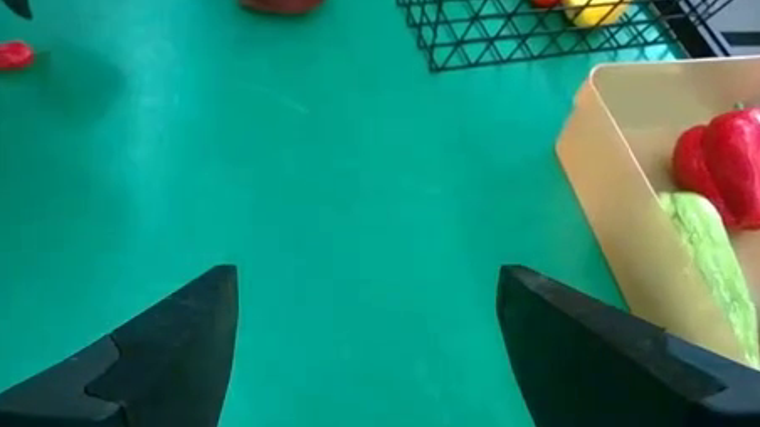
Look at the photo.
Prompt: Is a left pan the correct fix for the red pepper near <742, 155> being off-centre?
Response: No.

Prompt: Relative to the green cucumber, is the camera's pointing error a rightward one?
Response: No.

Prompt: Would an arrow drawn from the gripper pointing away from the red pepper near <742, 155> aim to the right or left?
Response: Left.

